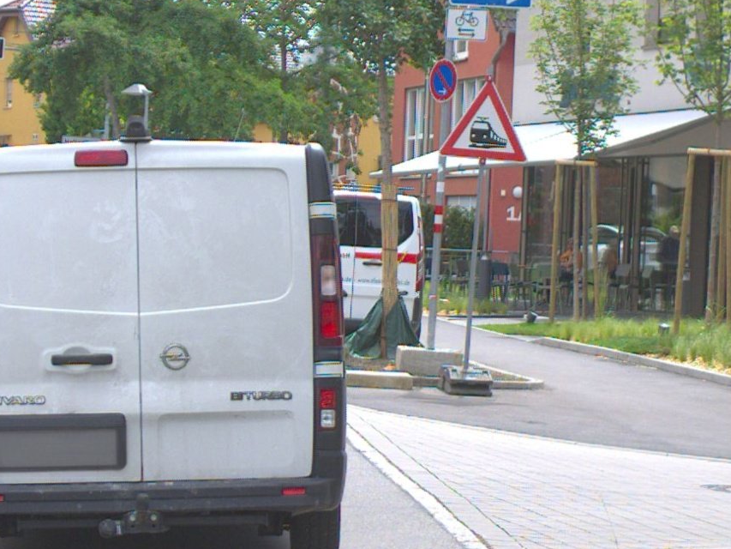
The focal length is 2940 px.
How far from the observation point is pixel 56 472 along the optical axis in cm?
1252

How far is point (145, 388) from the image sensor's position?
12490 mm

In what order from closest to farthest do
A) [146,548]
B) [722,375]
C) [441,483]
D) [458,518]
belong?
[146,548], [458,518], [441,483], [722,375]

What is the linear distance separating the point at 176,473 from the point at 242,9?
64.3 meters

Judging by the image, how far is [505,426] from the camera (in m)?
24.7

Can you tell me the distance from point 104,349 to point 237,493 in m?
0.83

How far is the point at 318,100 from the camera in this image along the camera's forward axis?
252ft

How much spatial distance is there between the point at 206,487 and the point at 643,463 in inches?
383

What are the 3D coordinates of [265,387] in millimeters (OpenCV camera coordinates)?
(-428, 480, 12538)

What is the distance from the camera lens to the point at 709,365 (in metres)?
32.6

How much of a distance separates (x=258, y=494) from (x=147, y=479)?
476 millimetres

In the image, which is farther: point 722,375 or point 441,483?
point 722,375

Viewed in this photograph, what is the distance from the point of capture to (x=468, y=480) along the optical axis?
1890 cm

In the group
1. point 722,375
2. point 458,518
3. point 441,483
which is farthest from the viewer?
point 722,375

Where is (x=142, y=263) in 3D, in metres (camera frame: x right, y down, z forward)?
(-0.95, -0.05, 12.49)

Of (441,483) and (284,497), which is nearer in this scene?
(284,497)

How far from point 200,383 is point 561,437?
464 inches

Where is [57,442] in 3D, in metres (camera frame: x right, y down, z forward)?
(-1.30, 0.71, 12.43)

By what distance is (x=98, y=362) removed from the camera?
1244 centimetres

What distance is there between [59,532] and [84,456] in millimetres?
336

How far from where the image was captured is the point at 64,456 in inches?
490

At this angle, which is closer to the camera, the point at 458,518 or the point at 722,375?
the point at 458,518

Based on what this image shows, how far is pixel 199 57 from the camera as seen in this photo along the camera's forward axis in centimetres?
6830
